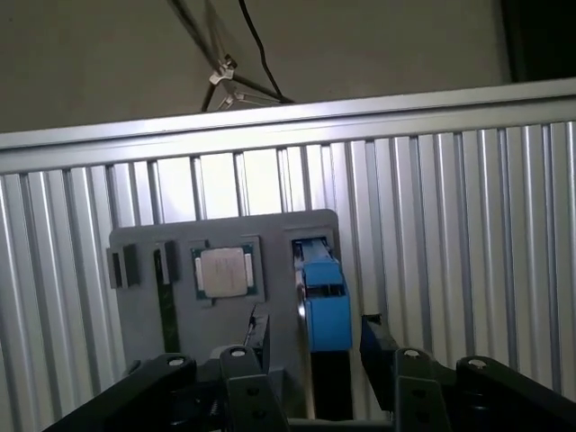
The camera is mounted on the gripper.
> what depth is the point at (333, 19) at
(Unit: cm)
approx. 107.8 cm
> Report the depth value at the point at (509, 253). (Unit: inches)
approx. 12.8 in
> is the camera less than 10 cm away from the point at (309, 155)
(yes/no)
no
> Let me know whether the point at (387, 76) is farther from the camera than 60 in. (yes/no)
no
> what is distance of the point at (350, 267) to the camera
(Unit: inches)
approx. 12.8 in
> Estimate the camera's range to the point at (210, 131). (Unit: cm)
approx. 31.8 cm
